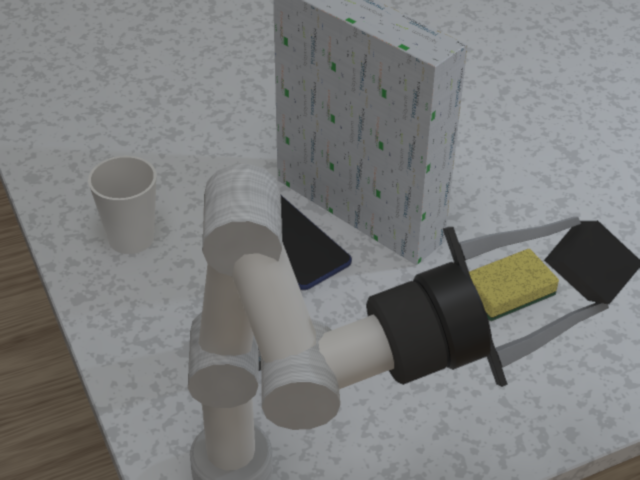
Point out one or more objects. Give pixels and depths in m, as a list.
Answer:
- box (368, 117): 1.233 m

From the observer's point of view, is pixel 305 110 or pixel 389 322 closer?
pixel 389 322

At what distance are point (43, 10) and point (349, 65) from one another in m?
0.664

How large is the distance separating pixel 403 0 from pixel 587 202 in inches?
19.20

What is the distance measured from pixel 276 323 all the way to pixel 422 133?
1.271 ft

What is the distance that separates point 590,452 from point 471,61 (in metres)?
0.659

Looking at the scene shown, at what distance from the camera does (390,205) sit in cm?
128.8

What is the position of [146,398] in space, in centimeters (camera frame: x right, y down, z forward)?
(-17.7, 16.2, 117.5)

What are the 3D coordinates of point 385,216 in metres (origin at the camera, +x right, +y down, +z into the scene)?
(0.074, -0.027, 1.305)

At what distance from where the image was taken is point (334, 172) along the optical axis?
132.7cm

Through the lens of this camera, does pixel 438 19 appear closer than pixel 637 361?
No

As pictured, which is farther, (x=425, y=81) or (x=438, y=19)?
(x=438, y=19)

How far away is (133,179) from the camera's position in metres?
1.320

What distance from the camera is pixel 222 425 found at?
1.023 meters

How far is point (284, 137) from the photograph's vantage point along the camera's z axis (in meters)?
1.359

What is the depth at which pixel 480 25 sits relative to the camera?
1.667 metres

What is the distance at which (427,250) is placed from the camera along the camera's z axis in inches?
51.82

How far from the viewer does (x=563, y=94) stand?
1.549m
